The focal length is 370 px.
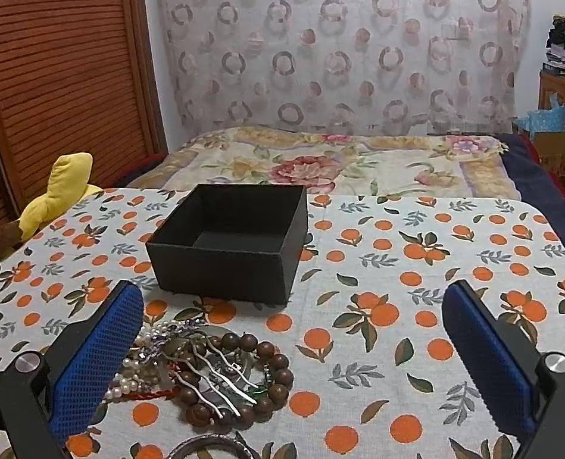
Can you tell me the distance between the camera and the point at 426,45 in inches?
71.21

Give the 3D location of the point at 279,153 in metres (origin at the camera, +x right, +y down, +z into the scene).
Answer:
(-0.012, -0.304, 1.449)

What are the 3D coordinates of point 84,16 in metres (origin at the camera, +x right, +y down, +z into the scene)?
(-0.679, -0.688, 0.943)

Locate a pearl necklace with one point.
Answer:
(126, 386)

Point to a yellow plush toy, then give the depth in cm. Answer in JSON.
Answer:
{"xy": [58, 193], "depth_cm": 64.5}

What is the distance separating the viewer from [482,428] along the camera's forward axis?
190mm

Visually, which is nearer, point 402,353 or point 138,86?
point 402,353

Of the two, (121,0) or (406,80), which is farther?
(406,80)

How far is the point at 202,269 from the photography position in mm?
317

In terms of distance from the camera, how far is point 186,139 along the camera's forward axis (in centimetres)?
245.9

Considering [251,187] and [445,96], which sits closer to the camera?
[251,187]

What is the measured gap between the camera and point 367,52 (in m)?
1.916

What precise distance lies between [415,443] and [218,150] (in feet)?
4.375

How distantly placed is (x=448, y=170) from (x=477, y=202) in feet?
2.676

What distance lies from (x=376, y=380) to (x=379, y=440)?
0.050 meters

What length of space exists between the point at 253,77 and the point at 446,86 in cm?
118.8

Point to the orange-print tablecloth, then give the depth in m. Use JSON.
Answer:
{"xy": [415, 318], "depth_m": 0.287}

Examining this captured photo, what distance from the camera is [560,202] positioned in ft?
2.837

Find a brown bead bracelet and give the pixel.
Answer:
[266, 368]

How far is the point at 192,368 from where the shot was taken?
0.243 m

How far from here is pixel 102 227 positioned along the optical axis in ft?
1.538
